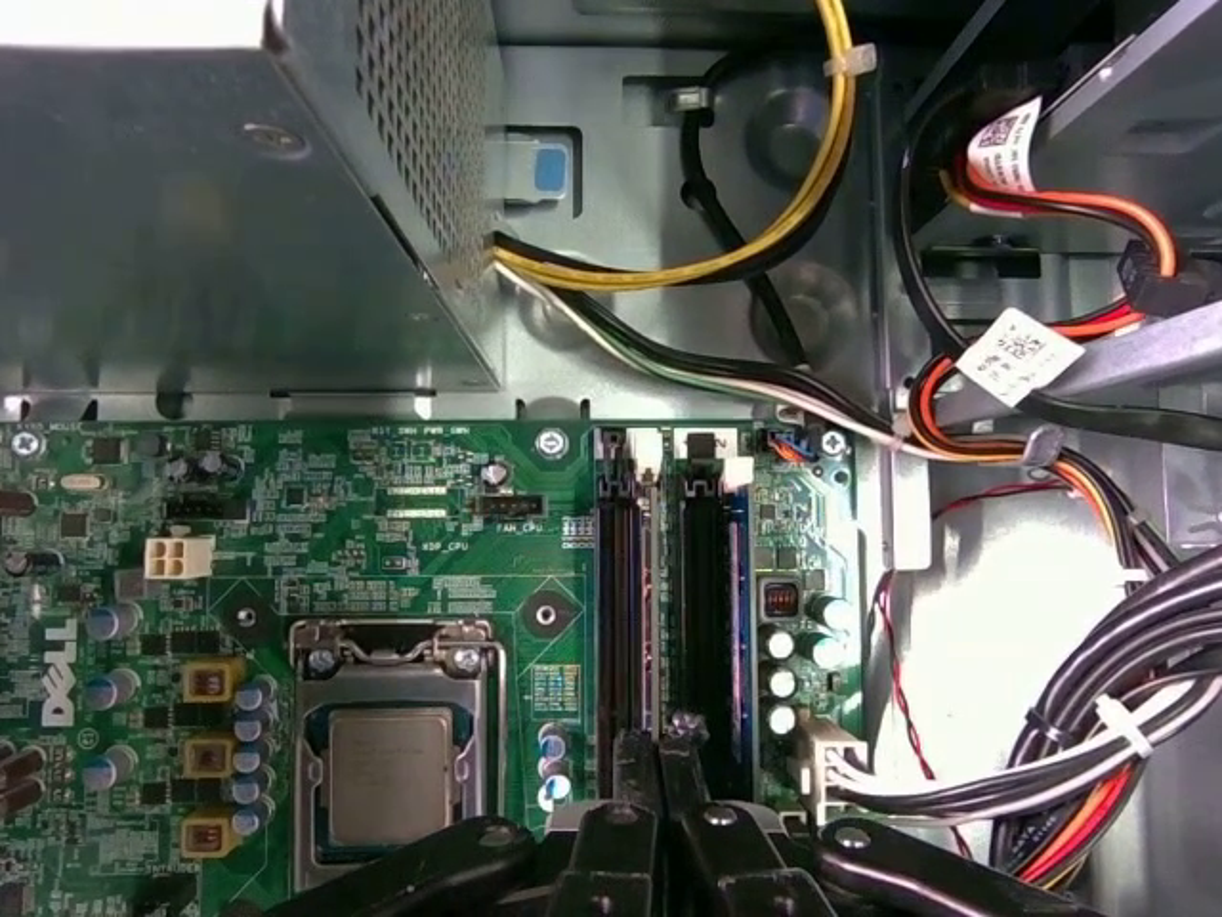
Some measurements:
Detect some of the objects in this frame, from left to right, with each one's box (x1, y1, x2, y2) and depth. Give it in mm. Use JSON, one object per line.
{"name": "green motherboard", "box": [0, 420, 861, 917], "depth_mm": 188}
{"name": "yellow cable", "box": [495, 0, 855, 292], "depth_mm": 148}
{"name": "black cable bundle", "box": [989, 546, 1222, 871], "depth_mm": 141}

